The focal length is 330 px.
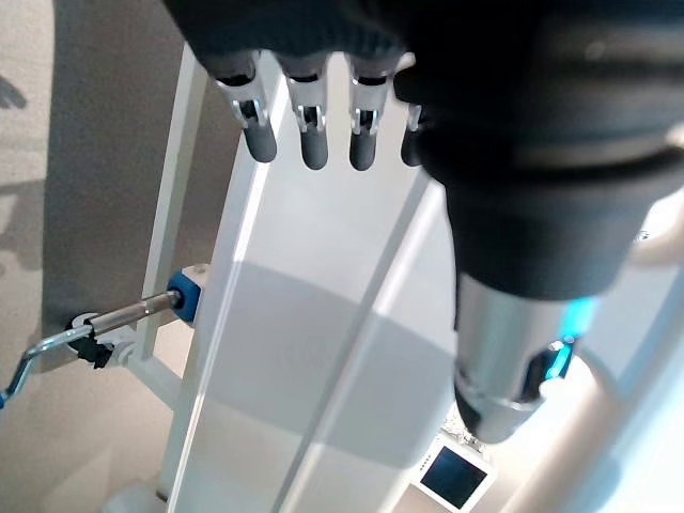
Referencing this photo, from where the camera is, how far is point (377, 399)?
0.886ft

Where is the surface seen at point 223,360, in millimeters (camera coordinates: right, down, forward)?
(-123, 84, 331)

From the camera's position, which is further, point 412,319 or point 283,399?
point 283,399

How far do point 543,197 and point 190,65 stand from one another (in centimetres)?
70.3

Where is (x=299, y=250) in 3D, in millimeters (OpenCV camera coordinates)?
(-41, -21, 276)

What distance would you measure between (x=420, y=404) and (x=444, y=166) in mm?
233

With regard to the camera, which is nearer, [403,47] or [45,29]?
[403,47]

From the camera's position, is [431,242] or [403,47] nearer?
[403,47]

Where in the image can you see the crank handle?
(128, 316)

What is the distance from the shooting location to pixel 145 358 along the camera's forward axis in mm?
761

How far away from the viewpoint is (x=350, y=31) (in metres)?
0.07

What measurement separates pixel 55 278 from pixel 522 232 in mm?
922

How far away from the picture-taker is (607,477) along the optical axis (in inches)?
8.48

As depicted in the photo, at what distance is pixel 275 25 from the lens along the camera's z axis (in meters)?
0.07

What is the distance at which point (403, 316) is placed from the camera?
25.1cm

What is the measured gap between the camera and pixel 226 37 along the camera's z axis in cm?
7.8

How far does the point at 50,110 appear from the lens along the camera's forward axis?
0.57 m

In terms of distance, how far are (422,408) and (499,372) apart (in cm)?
19.6
